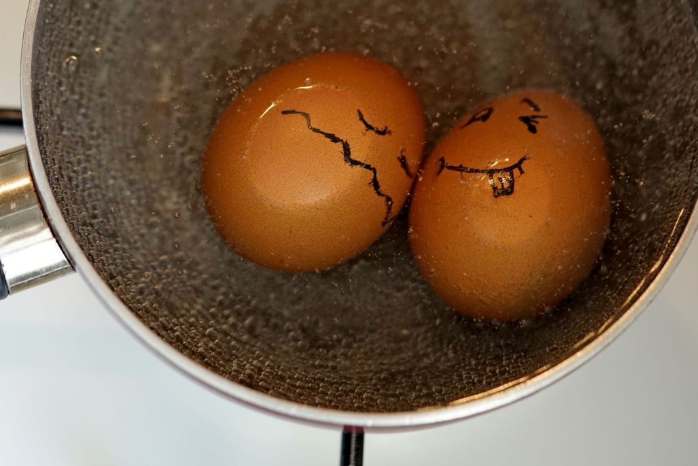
What's the range from the camera to the brown egg at pixel <511, 206>? Measure in mm.
303
From this vantage point, how far off is the spot at pixel <131, 105>? Measure in mm.
340
how far away is the spot at pixel <477, 78> from the camera in this shot
Measure in mm.
343
Depth reading at the spot at pixel <75, 24>? Measure in mm.
328
How far away does the spot at pixel <496, 271> sit from the point where this was shot? Measure in mm.
307
